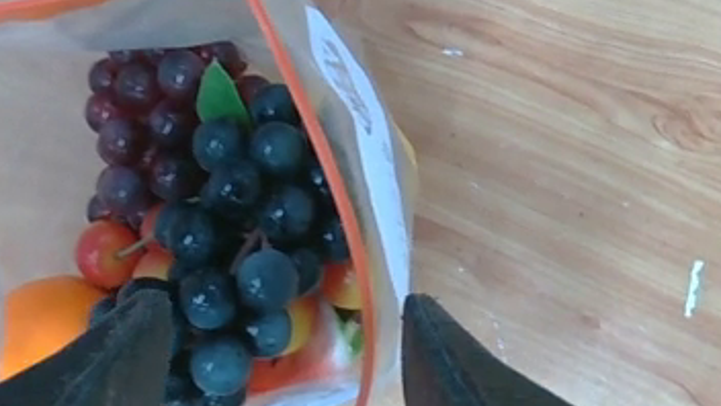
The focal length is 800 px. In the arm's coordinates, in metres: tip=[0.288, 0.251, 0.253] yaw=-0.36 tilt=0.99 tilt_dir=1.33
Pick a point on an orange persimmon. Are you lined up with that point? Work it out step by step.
Orange persimmon: pixel (44, 318)
Going straight down, the gripper lands at: (388, 305)
Offset right in the picture ≈ -0.114 m
Offset up in the picture ≈ -0.004 m
Picture right, in the arm's axes = (cos(yaw), sin(yaw)) = (cos(-0.36), sin(-0.36)) = (0.936, -0.352)
Picture up, in the arm's axes = (-sin(yaw), cos(yaw)) = (0.352, 0.936)
Move = offset right · picture right + offset up · picture up = -0.114 · (0.936, -0.352) + (-0.004) · (0.352, 0.936) = (-0.108, 0.036) m
Target = tip + move = (0.288, 0.251) + (-0.108, 0.036) = (0.180, 0.287) m
Distance to move = √((-0.108)² + 0.036²) = 0.114 m
Lined up (within 0.02 m)? 0.114 ≥ 0.02, so no
